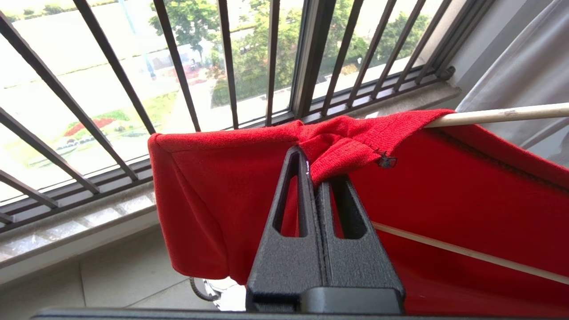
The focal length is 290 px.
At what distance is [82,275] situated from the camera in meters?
1.15

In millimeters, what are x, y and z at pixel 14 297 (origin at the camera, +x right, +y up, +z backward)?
(-1027, -515, -1092)

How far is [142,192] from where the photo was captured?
1073 millimetres

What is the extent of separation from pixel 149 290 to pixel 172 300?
102 millimetres

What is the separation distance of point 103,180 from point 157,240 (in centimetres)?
36.5

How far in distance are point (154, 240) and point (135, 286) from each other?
188 millimetres

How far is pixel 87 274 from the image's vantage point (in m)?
1.16

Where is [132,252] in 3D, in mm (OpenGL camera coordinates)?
(-642, -383, -1211)

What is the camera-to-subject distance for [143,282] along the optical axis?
3.871 ft

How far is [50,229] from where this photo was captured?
0.98m

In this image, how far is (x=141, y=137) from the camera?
37.89 inches

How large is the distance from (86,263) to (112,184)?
423mm

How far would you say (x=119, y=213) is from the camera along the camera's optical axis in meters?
1.03

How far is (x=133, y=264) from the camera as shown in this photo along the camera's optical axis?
47.17 inches

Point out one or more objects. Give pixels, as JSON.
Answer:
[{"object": "red T-shirt", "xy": [444, 200]}]
